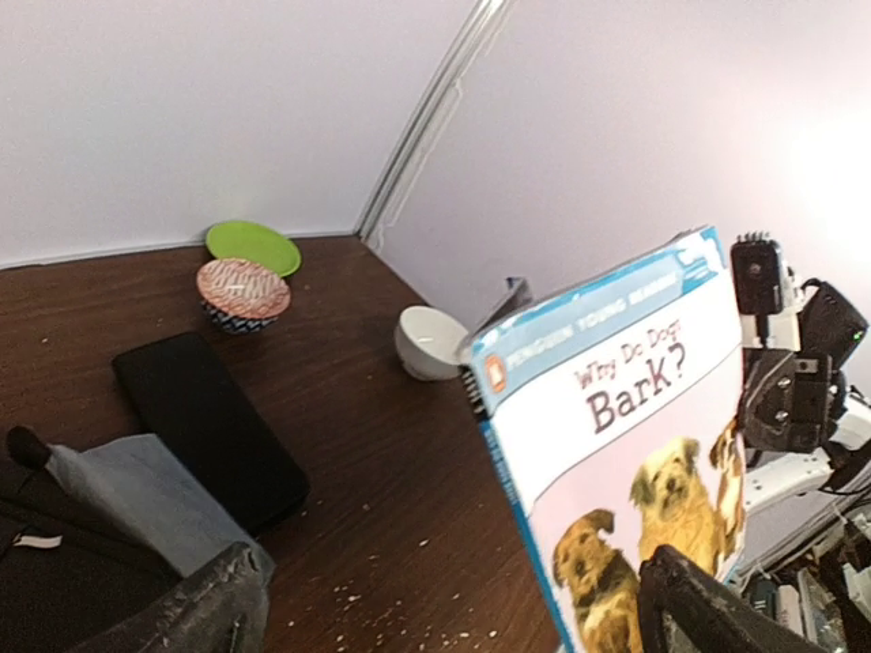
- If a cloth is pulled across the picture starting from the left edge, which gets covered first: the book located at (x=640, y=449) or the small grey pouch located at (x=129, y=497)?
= the small grey pouch
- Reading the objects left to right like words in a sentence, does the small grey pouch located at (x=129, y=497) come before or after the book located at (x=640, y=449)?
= before
